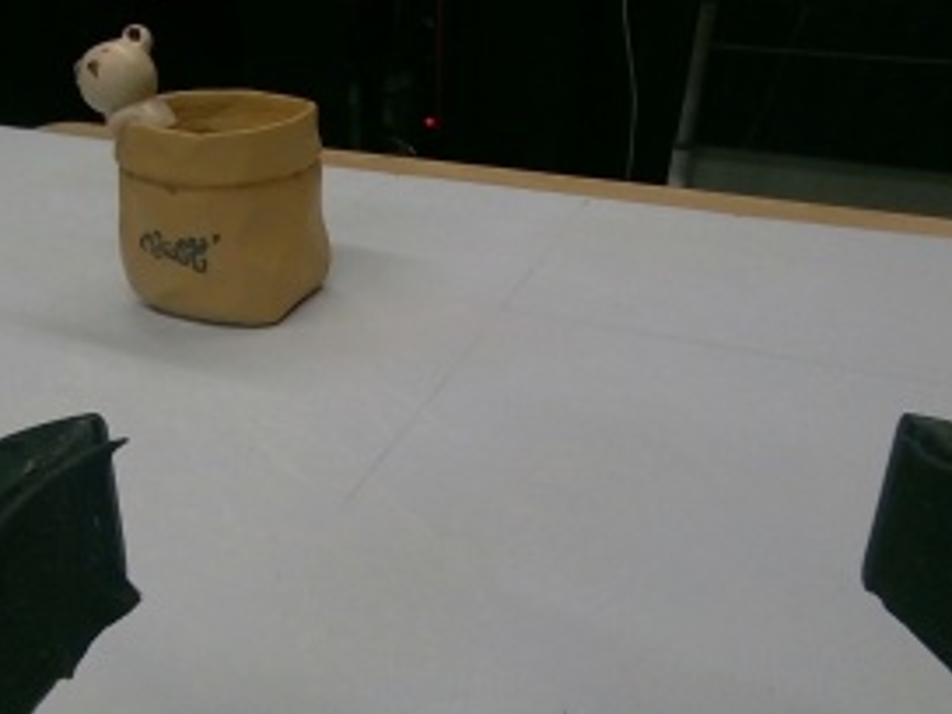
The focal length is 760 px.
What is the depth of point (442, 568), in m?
0.196
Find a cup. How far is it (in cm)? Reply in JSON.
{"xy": [218, 208], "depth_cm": 27.8}
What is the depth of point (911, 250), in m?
0.360
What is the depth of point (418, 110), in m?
2.021
